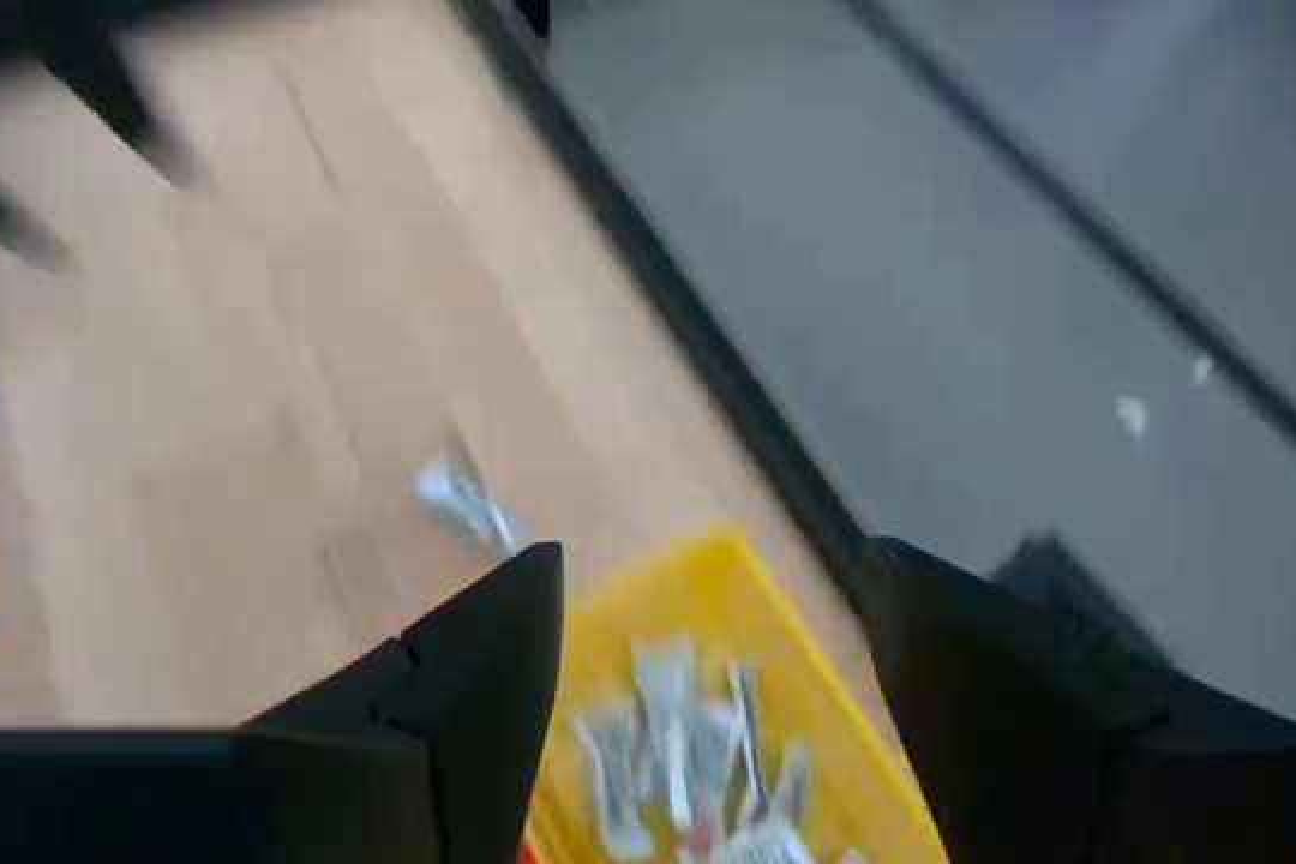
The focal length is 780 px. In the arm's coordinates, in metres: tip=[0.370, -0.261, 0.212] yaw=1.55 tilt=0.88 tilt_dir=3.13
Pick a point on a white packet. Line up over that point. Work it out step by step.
White packet: pixel (608, 728)
Spot straight below the gripper: (667, 759)
Error right in the image ≈ -0.022 m
Error up in the image ≈ 0.012 m
Image right, in the arm's axes = (cos(yaw), sin(yaw)) = (cos(1.55), sin(1.55)) = (0.021, 1.000)
Image up, in the arm's axes = (-sin(yaw), cos(yaw)) = (-1.000, 0.021)
Move = error right × image right + error up × image up = -0.022 × (0.021, 1.000) + 0.012 × (-1.000, 0.021) = (-0.012, -0.022) m
Target = tip + move = (0.370, -0.261) + (-0.012, -0.022) = (0.358, -0.283) m
Length of the move = √((-0.012)² + (-0.022)²) = 0.025 m
Lined up to begin with (within 0.02 m)? 0.025 ≥ 0.02, so no
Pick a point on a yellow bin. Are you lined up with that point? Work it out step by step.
Yellow bin: pixel (704, 591)
Spot straight below the gripper: (667, 759)
Error right in the image ≈ 0.015 m
Error up in the image ≈ 0.058 m
Image right, in the arm's axes = (cos(yaw), sin(yaw)) = (cos(1.55), sin(1.55)) = (0.021, 1.000)
Image up, in the arm's axes = (-sin(yaw), cos(yaw)) = (-1.000, 0.021)
Move = error right × image right + error up × image up = 0.015 × (0.021, 1.000) + 0.058 × (-1.000, 0.021) = (-0.058, 0.016) m
Target = tip + move = (0.370, -0.261) + (-0.058, 0.016) = (0.312, -0.245) m
Length of the move = √((-0.058)² + 0.016²) = 0.060 m
Lined up (within 0.02 m)? 0.060 ≥ 0.02, so no
